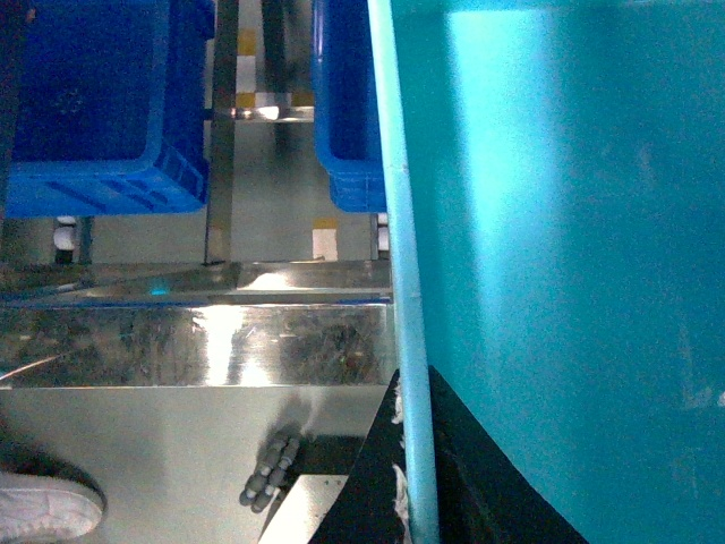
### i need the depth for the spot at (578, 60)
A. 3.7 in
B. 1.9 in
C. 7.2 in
C

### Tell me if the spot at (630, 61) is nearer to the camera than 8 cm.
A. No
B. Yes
A

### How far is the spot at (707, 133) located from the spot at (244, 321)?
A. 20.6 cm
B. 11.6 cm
A

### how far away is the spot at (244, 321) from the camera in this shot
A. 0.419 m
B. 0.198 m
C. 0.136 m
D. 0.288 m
B

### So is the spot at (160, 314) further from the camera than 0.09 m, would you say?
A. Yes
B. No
A

